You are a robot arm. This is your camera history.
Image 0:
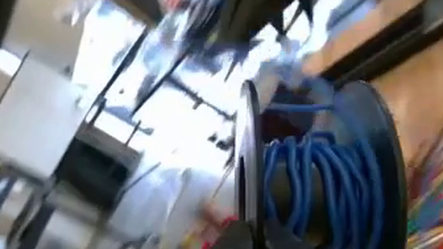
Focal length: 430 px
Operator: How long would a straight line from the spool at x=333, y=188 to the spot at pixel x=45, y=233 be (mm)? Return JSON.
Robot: {"result_mm": 3539}
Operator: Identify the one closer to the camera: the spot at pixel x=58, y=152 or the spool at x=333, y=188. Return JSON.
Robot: {"result": "spool at x=333, y=188"}
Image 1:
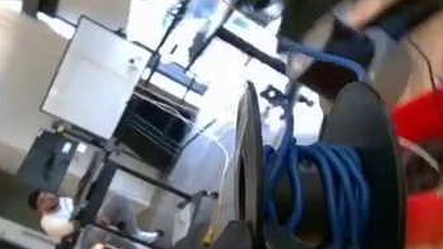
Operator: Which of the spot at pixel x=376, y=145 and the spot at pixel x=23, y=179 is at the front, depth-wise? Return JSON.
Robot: {"result": "spot at pixel x=376, y=145"}
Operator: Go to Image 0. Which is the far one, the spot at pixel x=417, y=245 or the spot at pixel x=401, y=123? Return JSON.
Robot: {"result": "spot at pixel x=401, y=123"}
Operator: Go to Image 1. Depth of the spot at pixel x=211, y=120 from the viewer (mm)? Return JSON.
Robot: {"result_mm": 4261}
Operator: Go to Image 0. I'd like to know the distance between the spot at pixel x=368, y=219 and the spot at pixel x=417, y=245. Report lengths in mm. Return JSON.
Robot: {"result_mm": 245}
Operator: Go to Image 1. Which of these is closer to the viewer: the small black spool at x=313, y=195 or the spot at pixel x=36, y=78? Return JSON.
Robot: {"result": "small black spool at x=313, y=195"}
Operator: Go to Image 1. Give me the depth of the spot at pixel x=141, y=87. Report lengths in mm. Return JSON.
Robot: {"result_mm": 4250}
